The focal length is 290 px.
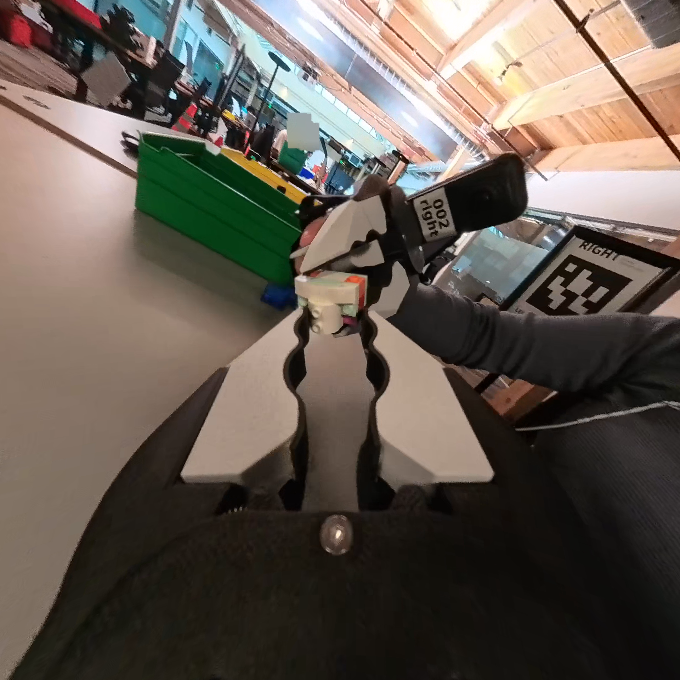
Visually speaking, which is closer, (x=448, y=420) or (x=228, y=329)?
(x=448, y=420)

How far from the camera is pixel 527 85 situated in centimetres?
418.8

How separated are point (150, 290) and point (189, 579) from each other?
318mm

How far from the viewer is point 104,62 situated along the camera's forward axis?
114.76 inches

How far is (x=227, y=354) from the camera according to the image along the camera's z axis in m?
0.28

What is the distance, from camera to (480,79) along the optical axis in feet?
15.27

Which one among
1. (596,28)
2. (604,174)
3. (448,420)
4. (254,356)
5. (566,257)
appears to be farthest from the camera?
(604,174)

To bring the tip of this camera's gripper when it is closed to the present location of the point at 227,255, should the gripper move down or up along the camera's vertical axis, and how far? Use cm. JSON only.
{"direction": "up", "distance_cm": 12.0}

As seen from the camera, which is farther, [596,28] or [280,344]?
[596,28]

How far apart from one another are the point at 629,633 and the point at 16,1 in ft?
24.52

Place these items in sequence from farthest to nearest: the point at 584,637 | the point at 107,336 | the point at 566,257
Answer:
the point at 566,257 → the point at 107,336 → the point at 584,637

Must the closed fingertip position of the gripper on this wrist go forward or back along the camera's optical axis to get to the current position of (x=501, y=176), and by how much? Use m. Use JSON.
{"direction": "forward", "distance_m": 0.045}

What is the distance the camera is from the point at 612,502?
0.29 meters

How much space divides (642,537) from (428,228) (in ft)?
1.12

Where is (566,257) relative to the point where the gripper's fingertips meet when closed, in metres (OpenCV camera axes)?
(0.590, -0.200, 0.591)

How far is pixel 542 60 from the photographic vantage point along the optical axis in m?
3.63

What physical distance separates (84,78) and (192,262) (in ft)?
14.41

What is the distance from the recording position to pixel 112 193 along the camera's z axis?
0.42 m

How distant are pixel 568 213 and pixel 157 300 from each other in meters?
5.42

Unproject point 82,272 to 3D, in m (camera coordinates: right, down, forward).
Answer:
(-0.238, -0.063, 0.264)

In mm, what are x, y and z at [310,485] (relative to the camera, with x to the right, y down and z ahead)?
(-22, 112, 220)

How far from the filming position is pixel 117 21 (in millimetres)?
2909

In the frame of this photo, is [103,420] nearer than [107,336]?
Yes

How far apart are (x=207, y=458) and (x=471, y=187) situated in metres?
0.24

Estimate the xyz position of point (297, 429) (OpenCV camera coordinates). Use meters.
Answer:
(-0.011, 0.023, 0.074)

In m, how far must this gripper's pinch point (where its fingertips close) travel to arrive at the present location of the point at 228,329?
0.21

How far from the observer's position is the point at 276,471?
2.66 inches
